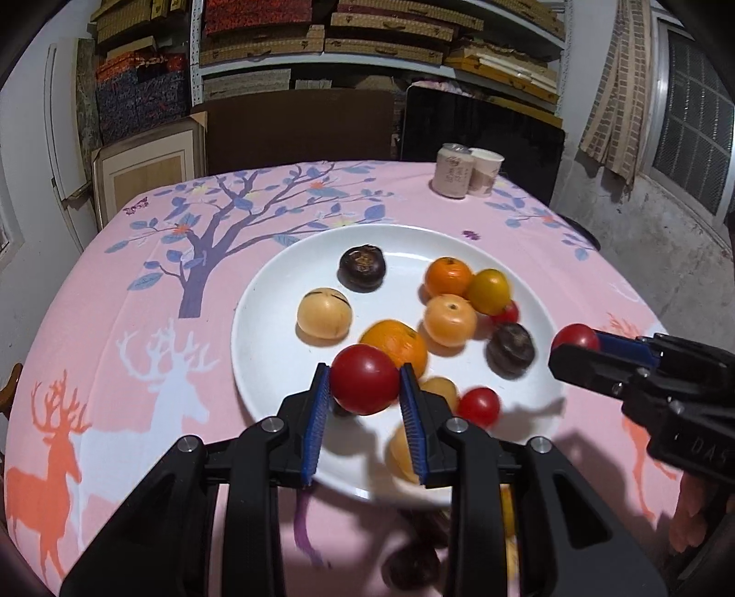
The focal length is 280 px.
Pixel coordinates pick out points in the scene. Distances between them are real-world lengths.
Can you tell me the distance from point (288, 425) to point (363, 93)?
1307mm

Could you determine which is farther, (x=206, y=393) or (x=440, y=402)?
(x=206, y=393)

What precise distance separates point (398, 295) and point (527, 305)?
12.4 centimetres

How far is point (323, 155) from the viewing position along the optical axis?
1.128 meters

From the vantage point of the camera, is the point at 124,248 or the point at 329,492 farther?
the point at 124,248

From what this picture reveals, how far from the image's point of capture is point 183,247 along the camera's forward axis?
296 millimetres

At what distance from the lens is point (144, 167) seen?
0.864 metres

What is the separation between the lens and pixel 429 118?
1.016m

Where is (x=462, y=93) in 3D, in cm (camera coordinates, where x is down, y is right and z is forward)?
(-105.0, 49.8, 106.8)

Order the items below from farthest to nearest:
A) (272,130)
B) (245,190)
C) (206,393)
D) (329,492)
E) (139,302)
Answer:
(272,130), (245,190), (139,302), (206,393), (329,492)

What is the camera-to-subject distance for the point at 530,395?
0.179 meters

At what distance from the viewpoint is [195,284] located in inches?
9.91

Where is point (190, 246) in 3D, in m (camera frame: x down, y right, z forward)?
(-0.070, -0.213, 0.298)

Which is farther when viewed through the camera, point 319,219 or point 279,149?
point 279,149

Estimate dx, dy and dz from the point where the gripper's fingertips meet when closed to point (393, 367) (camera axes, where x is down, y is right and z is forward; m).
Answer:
(-0.007, 0.013, -0.013)

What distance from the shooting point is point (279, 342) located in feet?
0.664

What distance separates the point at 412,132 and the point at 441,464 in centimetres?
128.1

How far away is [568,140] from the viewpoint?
1.142 m

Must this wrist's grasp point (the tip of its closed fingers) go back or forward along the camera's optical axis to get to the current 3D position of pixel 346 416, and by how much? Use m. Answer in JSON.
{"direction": "forward", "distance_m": 0.039}

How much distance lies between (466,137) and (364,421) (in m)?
1.342

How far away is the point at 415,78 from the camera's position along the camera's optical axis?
102.8 cm

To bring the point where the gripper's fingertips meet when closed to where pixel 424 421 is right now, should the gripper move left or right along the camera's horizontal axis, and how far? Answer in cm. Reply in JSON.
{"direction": "right", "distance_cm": 2.0}

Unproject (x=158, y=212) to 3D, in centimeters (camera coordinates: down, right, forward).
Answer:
(-14.9, -33.9, 36.1)

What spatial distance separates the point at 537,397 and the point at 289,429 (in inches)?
7.18

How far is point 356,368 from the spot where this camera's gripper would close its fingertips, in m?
0.020

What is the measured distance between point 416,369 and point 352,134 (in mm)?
1217

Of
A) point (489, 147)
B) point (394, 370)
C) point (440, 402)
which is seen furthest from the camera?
point (489, 147)
